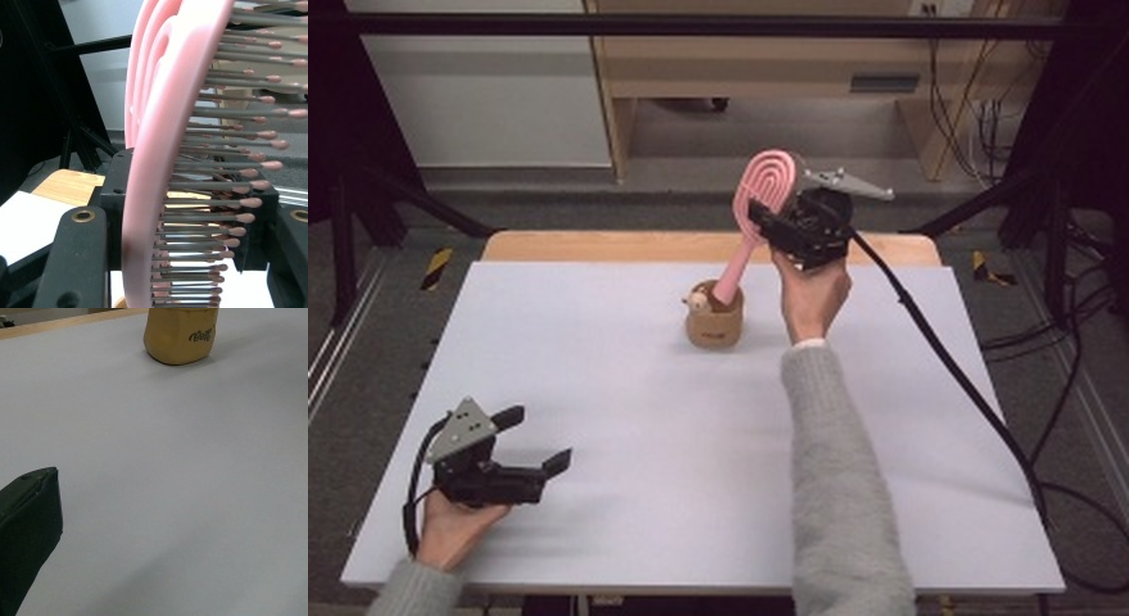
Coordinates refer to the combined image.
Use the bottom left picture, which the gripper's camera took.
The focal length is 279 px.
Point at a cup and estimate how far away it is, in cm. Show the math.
Location: (180, 336)
Edge pixels: (144, 336), (215, 336)
Apparent span = 215 - 144 = 71 px
Physical span ≈ 8.2 cm
Depth = focal length × physical span / apparent span = 279 × 8.2 / 71 = 32.2 cm
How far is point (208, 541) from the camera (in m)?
0.16
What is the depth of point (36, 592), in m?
0.13
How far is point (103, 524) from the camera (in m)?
0.17
